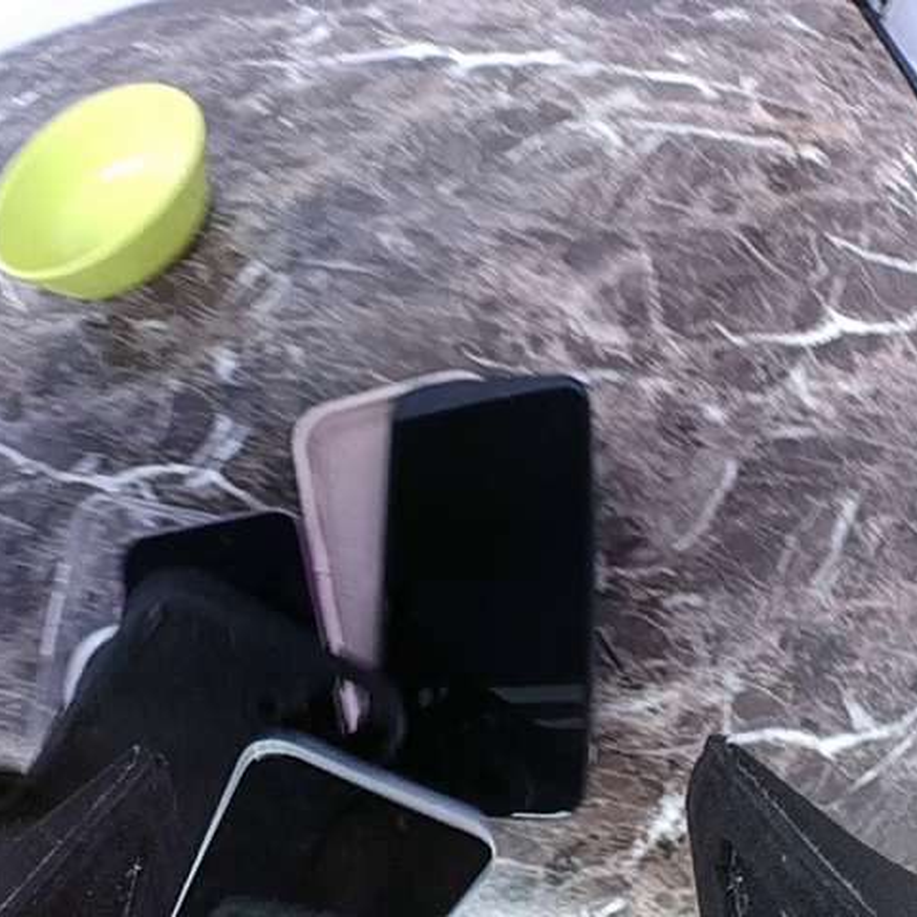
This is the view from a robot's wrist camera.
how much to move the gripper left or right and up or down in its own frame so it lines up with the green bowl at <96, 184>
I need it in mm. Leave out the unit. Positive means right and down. -173, -92
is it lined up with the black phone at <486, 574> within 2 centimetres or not no
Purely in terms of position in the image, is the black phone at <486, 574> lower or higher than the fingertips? higher
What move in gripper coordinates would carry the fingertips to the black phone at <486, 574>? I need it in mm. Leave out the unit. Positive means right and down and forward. 17, 35, 109
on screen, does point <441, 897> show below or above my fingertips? below
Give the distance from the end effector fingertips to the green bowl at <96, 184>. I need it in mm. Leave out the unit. 322
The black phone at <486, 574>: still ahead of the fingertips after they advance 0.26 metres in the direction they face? no
